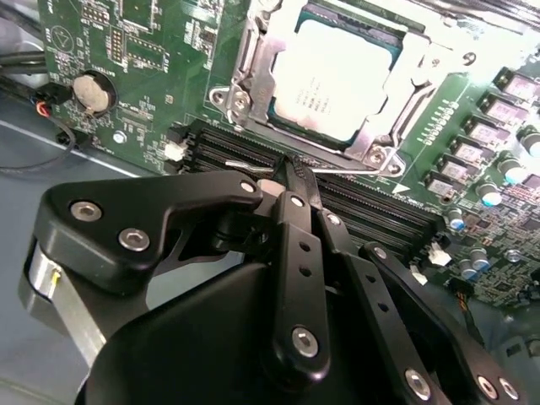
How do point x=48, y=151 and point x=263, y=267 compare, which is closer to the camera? point x=263, y=267
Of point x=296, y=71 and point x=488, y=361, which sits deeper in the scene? point x=296, y=71
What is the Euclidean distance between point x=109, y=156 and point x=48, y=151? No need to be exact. ~3 cm
